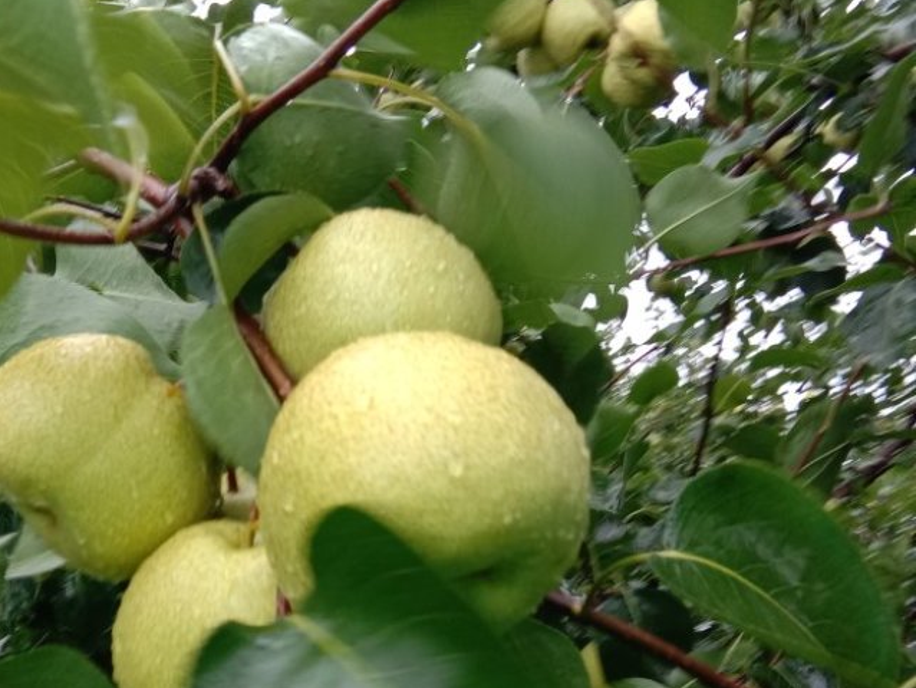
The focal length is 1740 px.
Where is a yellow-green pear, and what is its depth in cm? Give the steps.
Pixel: (432, 466)
Edges: (273, 425), (586, 503)
Size in the image = √((586 - 273)² + (503 - 425)²) = 323 px
True size ≈ 7.7 cm
Depth = focal length · true size / size in the image = 1740 · 7.7 / 323 = 41.5 cm
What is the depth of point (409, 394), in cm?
41.6
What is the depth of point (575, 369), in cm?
59.2
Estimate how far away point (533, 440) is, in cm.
41.9
